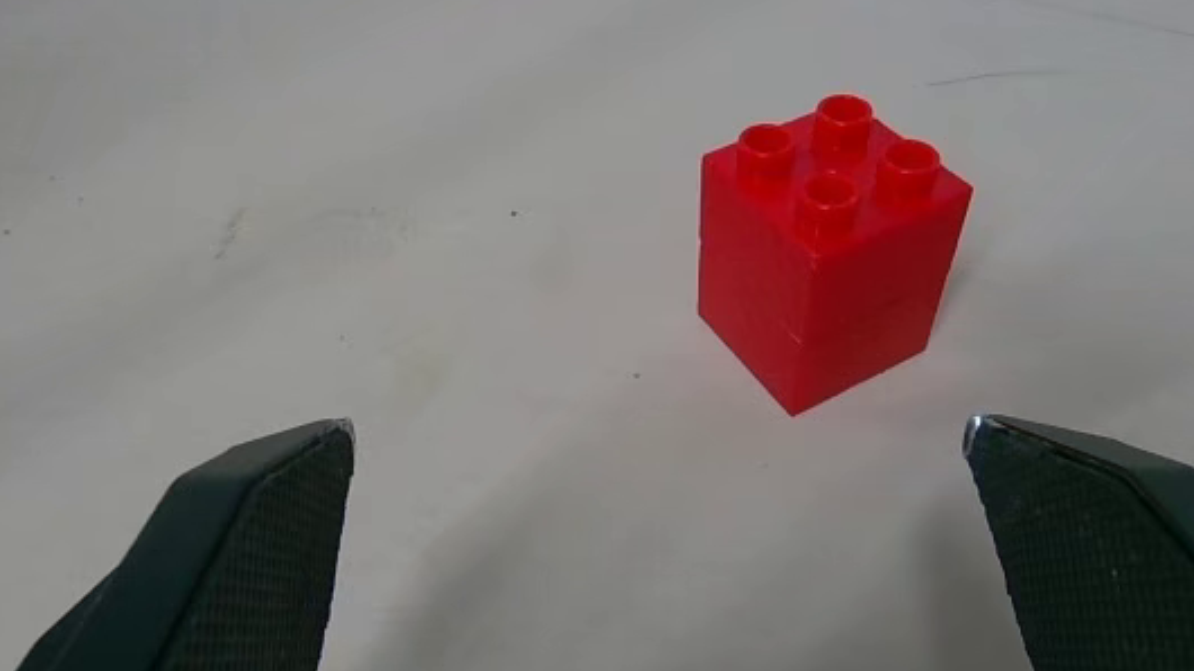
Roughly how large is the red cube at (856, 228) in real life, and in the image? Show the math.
True size ≈ 4.8 cm
Edges: (699, 309), (958, 177)
Size in pixels = √((958 - 699)² + (309 - 177)²) = 291 px
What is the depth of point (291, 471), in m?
0.081
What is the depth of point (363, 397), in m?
0.160
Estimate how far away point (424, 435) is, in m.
0.153
